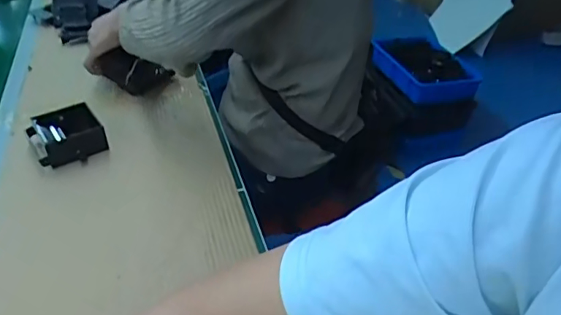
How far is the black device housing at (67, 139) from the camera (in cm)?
70.6
